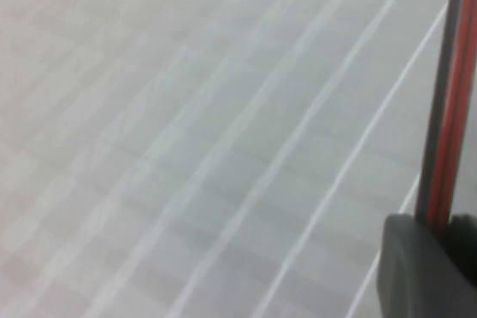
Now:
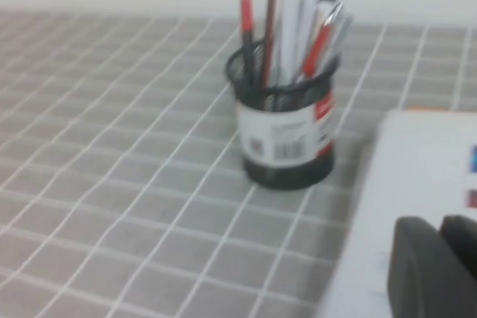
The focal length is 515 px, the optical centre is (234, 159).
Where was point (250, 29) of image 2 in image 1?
out of view
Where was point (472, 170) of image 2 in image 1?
out of view
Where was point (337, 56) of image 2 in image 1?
out of view
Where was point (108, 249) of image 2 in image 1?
out of view
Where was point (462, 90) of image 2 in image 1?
out of view
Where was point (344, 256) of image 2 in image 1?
out of view
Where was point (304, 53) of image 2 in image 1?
out of view
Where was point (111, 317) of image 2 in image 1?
out of view
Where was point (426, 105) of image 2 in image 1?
out of view
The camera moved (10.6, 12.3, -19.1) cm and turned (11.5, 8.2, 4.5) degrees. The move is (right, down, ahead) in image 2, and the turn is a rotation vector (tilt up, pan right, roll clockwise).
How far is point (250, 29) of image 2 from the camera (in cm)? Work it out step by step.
Same point in image 1: out of view, so can't triangulate
Depth ~ 41.6 cm
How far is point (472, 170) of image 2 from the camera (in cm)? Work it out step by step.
Same point in image 1: out of view, so can't triangulate
Depth ~ 34.3 cm
